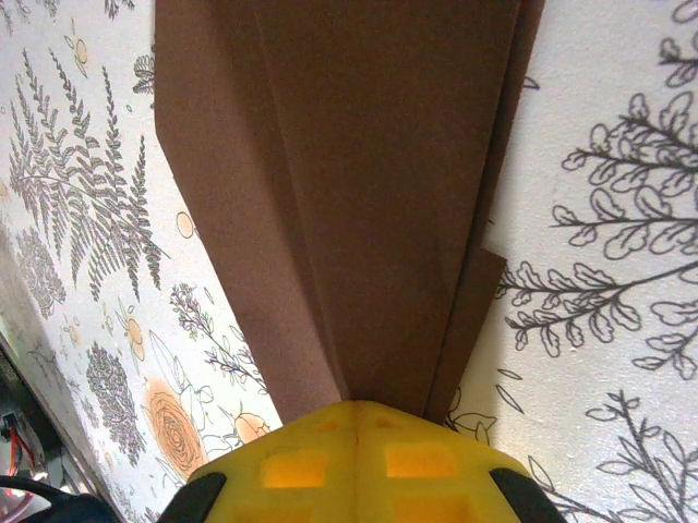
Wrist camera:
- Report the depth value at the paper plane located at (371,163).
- Maybe 0.070 metres.
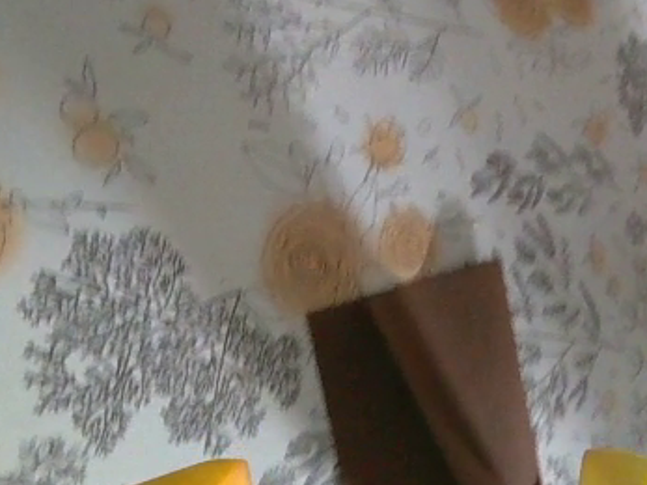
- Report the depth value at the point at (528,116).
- Maybe 0.318 metres.
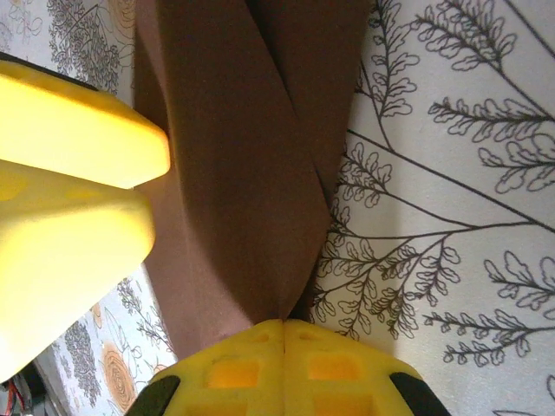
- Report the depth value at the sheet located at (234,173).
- Maybe 0.093 metres.
